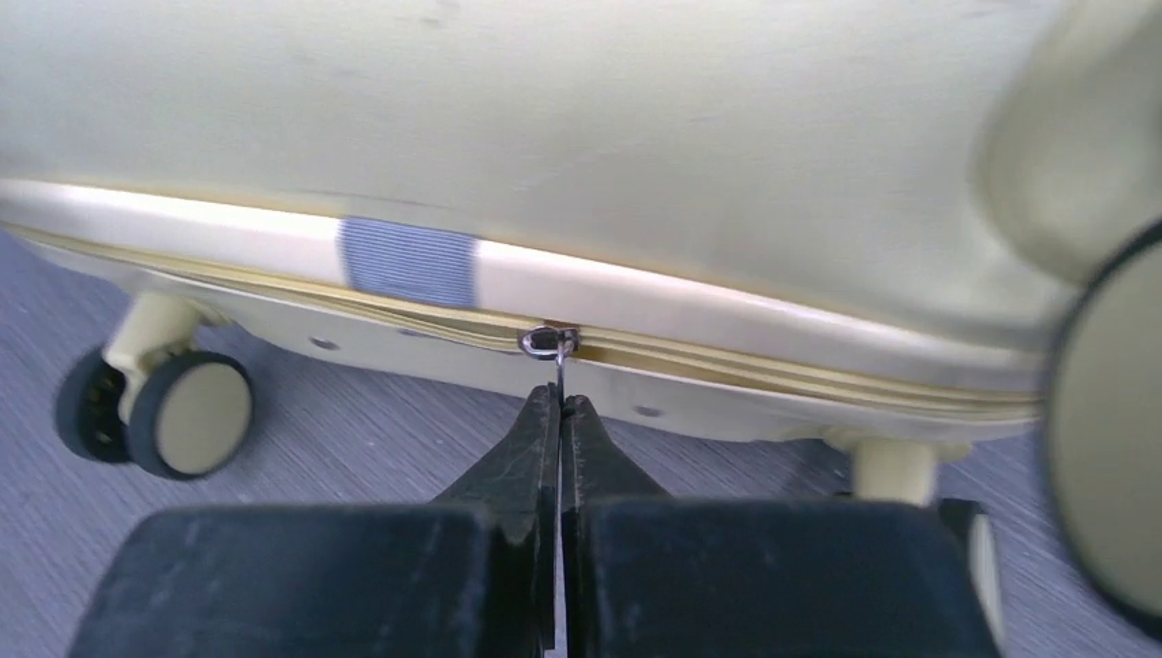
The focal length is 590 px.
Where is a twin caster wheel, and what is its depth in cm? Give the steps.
Position in the image: (180, 437)
Opposite edges: (152, 473), (155, 368)
Apparent size = √((155 − 152)² + (473 − 368)²) = 105 px
Physical size ≈ 4.0 cm
Distance from the camera = focal length × physical size ÷ apparent size = 590 × 4.0 ÷ 105 = 22.5 cm
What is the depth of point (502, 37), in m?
0.09
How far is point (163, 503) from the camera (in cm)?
27.6
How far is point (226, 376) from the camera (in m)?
0.25
